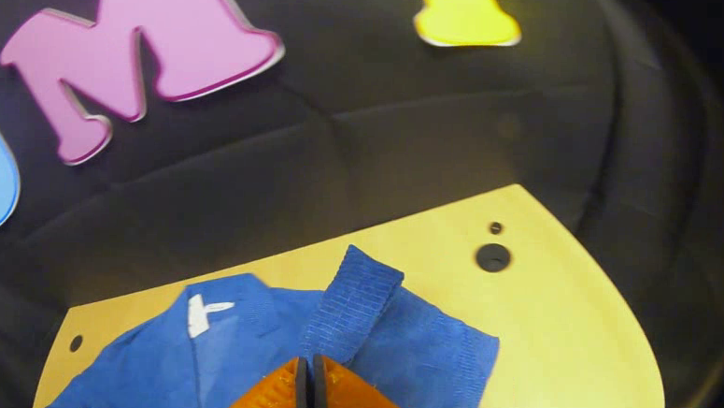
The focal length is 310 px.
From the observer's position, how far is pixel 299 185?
41.3 centimetres

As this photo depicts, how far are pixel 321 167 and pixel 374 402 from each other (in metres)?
0.348

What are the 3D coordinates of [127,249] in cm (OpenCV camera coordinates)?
(-41.0, 7.9, 40.5)

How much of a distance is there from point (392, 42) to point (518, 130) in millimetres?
256

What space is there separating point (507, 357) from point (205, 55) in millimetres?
507

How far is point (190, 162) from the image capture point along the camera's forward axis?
345 mm

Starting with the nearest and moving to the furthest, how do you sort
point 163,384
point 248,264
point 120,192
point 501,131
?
point 163,384 < point 120,192 < point 501,131 < point 248,264

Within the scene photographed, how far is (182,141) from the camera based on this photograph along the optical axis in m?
0.324

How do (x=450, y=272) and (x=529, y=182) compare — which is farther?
(x=529, y=182)

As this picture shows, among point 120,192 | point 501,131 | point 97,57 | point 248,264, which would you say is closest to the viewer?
point 97,57

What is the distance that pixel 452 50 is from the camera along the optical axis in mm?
328

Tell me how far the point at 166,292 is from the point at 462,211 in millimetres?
578

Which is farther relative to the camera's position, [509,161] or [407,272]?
[509,161]

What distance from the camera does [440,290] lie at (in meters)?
0.370

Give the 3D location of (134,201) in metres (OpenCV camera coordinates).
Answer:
(-0.335, -0.016, 0.354)

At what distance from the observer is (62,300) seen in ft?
1.371

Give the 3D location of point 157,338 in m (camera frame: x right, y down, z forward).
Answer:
(-0.330, 0.245, 0.360)

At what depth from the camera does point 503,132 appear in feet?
1.403

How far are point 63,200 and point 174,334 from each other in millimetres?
325

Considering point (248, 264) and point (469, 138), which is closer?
point (469, 138)

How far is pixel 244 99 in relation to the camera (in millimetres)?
314

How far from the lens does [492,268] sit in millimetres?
383

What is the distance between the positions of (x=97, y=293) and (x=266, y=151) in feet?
1.821
